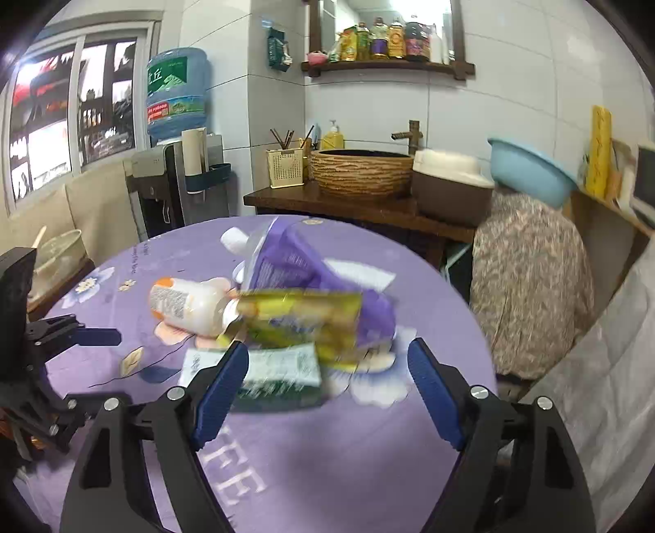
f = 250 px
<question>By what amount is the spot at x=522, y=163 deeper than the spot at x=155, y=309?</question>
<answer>Behind the spot at x=155, y=309, at a greater camera distance, sits the spot at x=522, y=163, by 0.236 meters.</answer>
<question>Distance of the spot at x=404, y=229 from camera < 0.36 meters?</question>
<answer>No.</answer>
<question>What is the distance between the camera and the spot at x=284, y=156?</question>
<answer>The spot at x=284, y=156 sits 0.902 meters from the camera.</answer>
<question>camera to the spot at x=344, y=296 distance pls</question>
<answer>The distance between the lens and the spot at x=344, y=296 is 0.166 meters.</answer>
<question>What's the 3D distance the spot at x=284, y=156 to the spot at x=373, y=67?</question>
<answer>The actual distance between the spot at x=284, y=156 and the spot at x=373, y=67 is close to 0.576 meters.</answer>
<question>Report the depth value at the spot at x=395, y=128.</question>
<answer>The spot at x=395, y=128 sits 0.940 meters from the camera.</answer>
